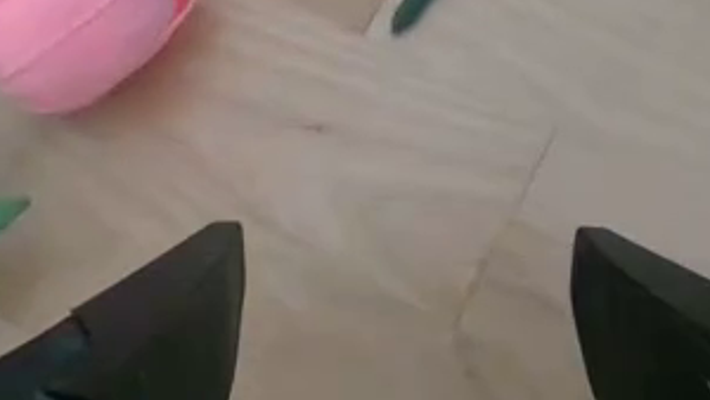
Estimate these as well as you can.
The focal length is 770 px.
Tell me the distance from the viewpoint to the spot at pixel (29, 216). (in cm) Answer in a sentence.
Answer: From the viewpoint of this photo, the spot at pixel (29, 216) is 17.3 centimeters away.
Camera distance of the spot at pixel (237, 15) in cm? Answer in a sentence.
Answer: The spot at pixel (237, 15) is at a depth of 17.2 centimeters.
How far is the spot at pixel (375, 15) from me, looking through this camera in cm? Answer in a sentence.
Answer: The spot at pixel (375, 15) appears at a camera distance of 16.9 centimeters.
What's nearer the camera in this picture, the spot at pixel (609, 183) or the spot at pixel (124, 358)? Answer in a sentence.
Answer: Out of the spot at pixel (609, 183) and the spot at pixel (124, 358), closest to the camera is the spot at pixel (124, 358).
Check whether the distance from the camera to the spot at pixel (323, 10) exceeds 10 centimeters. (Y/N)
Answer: Y
